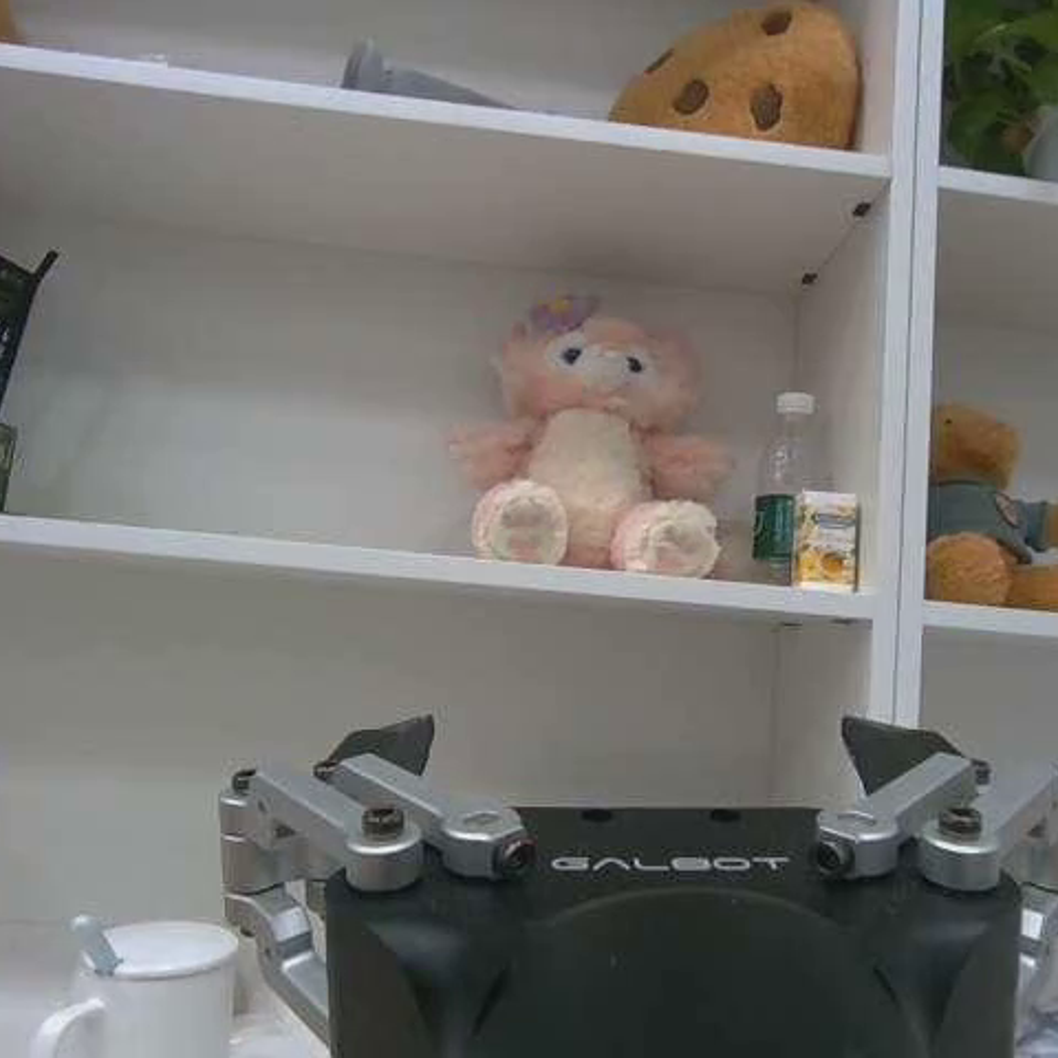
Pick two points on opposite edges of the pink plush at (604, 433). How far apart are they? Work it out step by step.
Real span ≈ 19.5 cm
Edges: (496, 424), (718, 444)
Span in the image = √((718 − 496)² + (444 − 424)²) = 223 px
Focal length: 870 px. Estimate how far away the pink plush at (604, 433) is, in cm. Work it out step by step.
Distance = focal length × real span ÷ span in the image = 870 × 19.5 ÷ 223 = 76.1 cm
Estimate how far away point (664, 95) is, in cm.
81.3
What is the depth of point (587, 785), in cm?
82.7
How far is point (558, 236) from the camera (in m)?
0.807
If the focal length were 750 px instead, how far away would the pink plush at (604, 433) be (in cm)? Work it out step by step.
Distance = focal length × real span ÷ span in the image = 750 × 19.5 ÷ 223 = 65.6 cm
